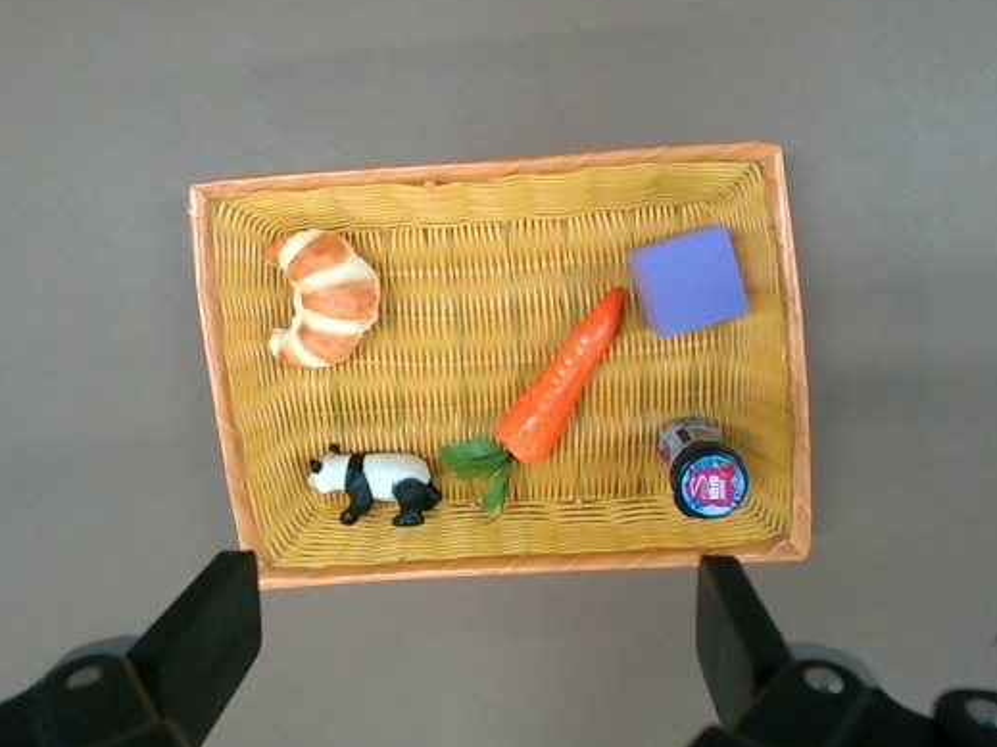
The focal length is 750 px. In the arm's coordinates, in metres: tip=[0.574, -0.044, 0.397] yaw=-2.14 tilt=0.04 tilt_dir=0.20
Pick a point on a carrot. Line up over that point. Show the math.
Carrot: at (558, 386)
Spot straight below the gripper: (525, 367)
Offset right in the image ≈ 0.023 m
Offset up in the image ≈ -0.009 m
Image right, in the arm's axes = (cos(yaw), sin(yaw)) = (cos(-2.14), sin(-2.14)) = (-0.539, -0.842)
Image up, in the arm's axes = (-sin(yaw), cos(yaw)) = (0.842, -0.539)
Move = offset right · image right + offset up · image up = 0.023 · (-0.539, -0.842) + (-0.009) · (0.842, -0.539) = (-0.020, -0.015) m
Goal = tip + move = (0.574, -0.044) + (-0.020, -0.015) = (0.554, -0.059) m
Length of the move = √((-0.020)² + (-0.015)²) = 0.025 m
Lined up before the move (within 0.02 m)? 0.025 ≥ 0.02, so no
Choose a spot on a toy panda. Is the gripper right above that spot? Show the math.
Toy panda: at (375, 482)
Spot straight below the gripper: (525, 367)
Offset right in the image ≈ -0.109 m
Offset up in the image ≈ -0.078 m
Image right, in the arm's axes = (cos(yaw), sin(yaw)) = (cos(-2.14), sin(-2.14)) = (-0.539, -0.842)
Image up, in the arm's axes = (-sin(yaw), cos(yaw)) = (0.842, -0.539)
Move = offset right · image right + offset up · image up = -0.109 · (-0.539, -0.842) + (-0.078) · (0.842, -0.539) = (-0.007, 0.134) m
Goal = tip + move = (0.574, -0.044) + (-0.007, 0.134) = (0.567, 0.090) m
Length of the move = √((-0.007)² + 0.134²) = 0.134 m
Lined up (within 0.02 m)? 0.134 ≥ 0.02, so no
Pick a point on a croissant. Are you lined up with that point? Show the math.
Croissant: at (323, 296)
Spot straight below the gripper: (525, 367)
Offset right in the image ≈ -0.135 m
Offset up in the image ≈ 0.057 m
Image right, in the arm's axes = (cos(yaw), sin(yaw)) = (cos(-2.14), sin(-2.14)) = (-0.539, -0.842)
Image up, in the arm's axes = (-sin(yaw), cos(yaw)) = (0.842, -0.539)
Move = offset right · image right + offset up · image up = -0.135 · (-0.539, -0.842) + 0.057 · (0.842, -0.539) = (0.121, 0.083) m
Goal = tip + move = (0.574, -0.044) + (0.121, 0.083) = (0.695, 0.039) m
Length of the move = √(0.121² + 0.083²) = 0.147 m
Lined up (within 0.02 m)? 0.147 ≥ 0.02, so no
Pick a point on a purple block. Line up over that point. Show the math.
Purple block: at (688, 279)
Spot straight below the gripper: (525, 367)
Offset right in the image ≈ 0.109 m
Offset up in the image ≈ 0.065 m
Image right, in the arm's axes = (cos(yaw), sin(yaw)) = (cos(-2.14), sin(-2.14)) = (-0.539, -0.842)
Image up, in the arm's axes = (-sin(yaw), cos(yaw)) = (0.842, -0.539)
Move = offset right · image right + offset up · image up = 0.109 · (-0.539, -0.842) + 0.065 · (0.842, -0.539) = (-0.004, -0.127) m
Goal = tip + move = (0.574, -0.044) + (-0.004, -0.127) = (0.570, -0.171) m
Length of the move = √((-0.004)² + (-0.127)²) = 0.127 m
Lined up before the move (within 0.02 m)? 0.127 ≥ 0.02, so no
